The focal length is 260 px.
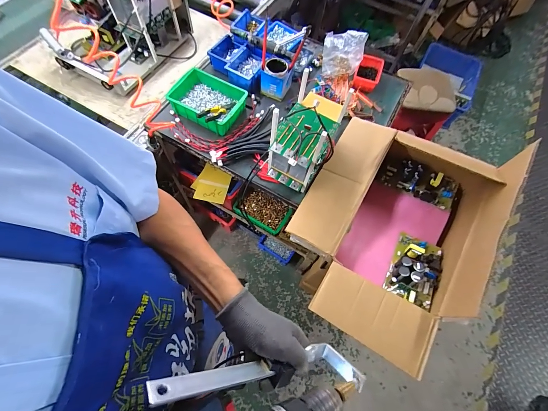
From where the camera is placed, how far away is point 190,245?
0.358 m

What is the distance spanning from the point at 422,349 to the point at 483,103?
2151 millimetres

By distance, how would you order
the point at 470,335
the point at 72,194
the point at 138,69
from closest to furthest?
the point at 72,194
the point at 138,69
the point at 470,335

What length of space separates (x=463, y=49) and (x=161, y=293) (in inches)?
109.73

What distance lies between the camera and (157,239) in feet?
1.184

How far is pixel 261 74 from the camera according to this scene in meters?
0.947

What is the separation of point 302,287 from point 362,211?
0.697 meters

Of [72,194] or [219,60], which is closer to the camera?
[72,194]

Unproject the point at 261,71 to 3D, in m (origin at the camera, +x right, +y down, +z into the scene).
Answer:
(-0.045, -0.481, 0.939)

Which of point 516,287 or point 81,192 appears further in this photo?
point 516,287

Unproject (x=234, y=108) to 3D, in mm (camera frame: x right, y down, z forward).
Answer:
(-139, -333, 896)

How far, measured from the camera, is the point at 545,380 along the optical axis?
51.35 inches

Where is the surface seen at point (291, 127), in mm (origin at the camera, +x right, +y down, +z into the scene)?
(47, -215, 722)

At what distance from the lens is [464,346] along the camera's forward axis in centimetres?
134.4

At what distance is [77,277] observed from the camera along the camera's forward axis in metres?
0.194

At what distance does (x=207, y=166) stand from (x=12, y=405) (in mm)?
1051

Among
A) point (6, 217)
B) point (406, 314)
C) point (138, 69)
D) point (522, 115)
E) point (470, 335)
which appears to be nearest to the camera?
point (6, 217)

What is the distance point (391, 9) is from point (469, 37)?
69.7 centimetres

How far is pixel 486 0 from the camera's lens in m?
1.973

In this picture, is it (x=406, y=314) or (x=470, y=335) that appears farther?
(x=470, y=335)

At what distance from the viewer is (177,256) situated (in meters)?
0.358

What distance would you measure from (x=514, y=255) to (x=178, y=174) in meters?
1.964

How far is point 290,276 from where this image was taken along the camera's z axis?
146.2cm
